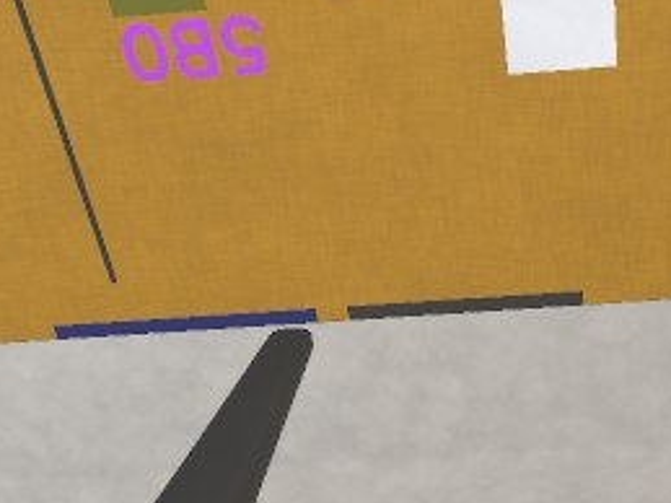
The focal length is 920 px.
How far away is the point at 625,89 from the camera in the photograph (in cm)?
44.2

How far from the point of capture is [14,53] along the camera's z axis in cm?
49.7

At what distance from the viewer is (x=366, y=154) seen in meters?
0.49

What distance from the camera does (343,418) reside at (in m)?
1.60

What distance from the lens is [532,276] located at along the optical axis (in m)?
0.51
